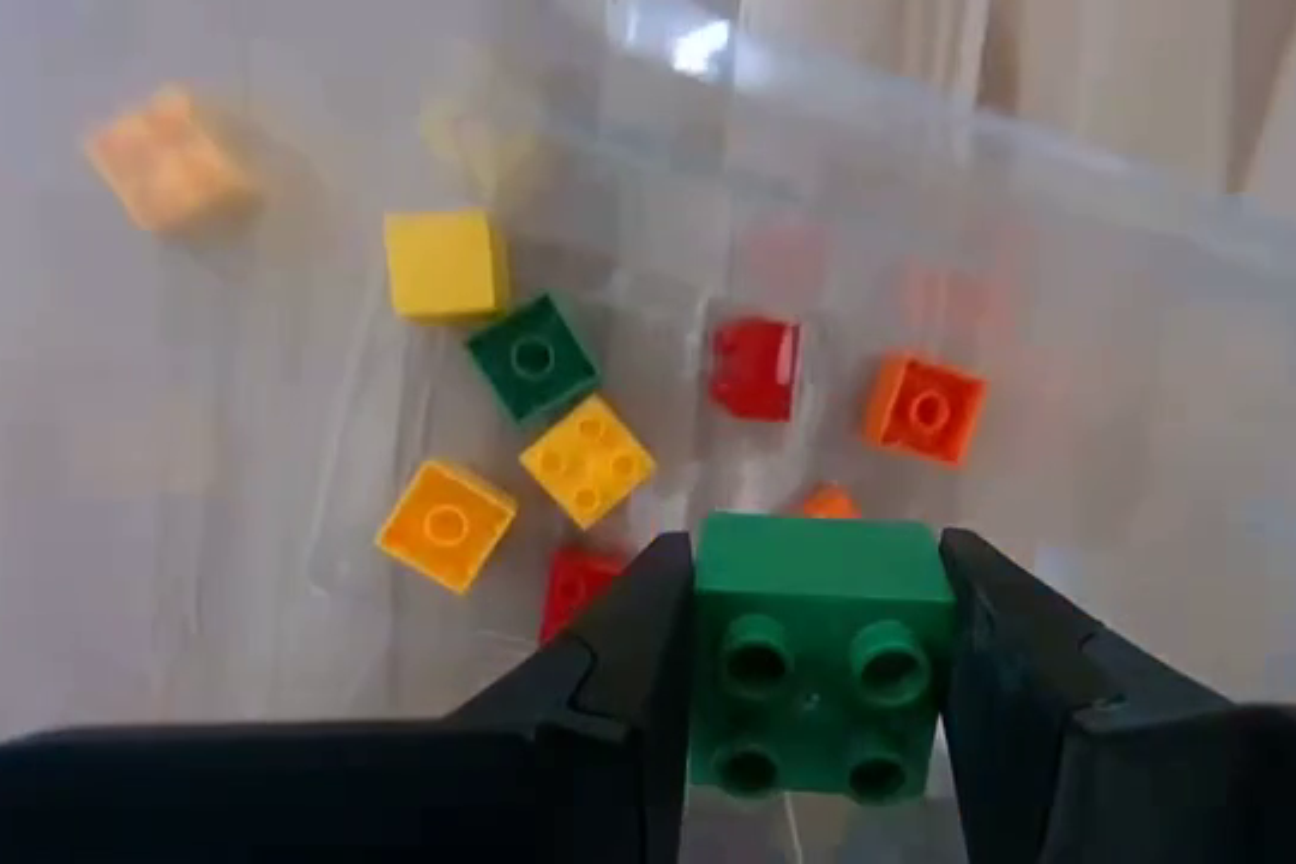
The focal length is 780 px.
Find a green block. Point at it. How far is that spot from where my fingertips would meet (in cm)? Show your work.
Where the fingertips would meet: pixel (804, 574), depth ≈ 11.0 cm
Green block: pixel (817, 651), depth ≈ 8.8 cm
Forward = object depth - fingertip depth = 8.8 - 11.0 = -2.2 cm
Right of the fingertips ≈ 0.0 cm
Down from the fingertips ≈ 0.5 cm
Straight-line distance = √(forward² + right² + down²) = √((-2.2)² + 0.0² + 0.5²) = 2.3 cm
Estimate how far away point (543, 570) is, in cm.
27.6
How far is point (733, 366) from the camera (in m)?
0.26
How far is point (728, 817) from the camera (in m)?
0.29
